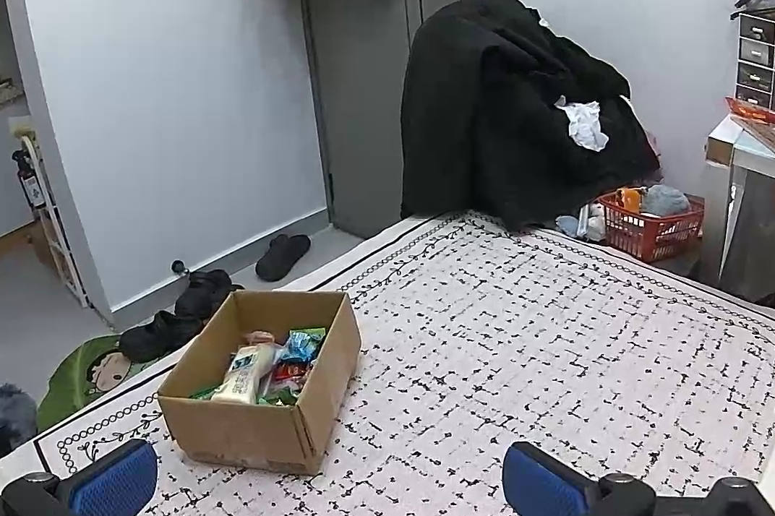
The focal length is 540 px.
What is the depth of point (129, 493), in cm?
10.9
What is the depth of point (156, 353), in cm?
148.4
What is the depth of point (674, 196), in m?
0.793
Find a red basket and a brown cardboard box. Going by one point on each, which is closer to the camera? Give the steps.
Red basket: pixel (647, 237), depth ~ 74.7 cm
Brown cardboard box: pixel (285, 439), depth ~ 49.5 cm
Depths: 49.5 < 74.7
Closer to the camera: brown cardboard box
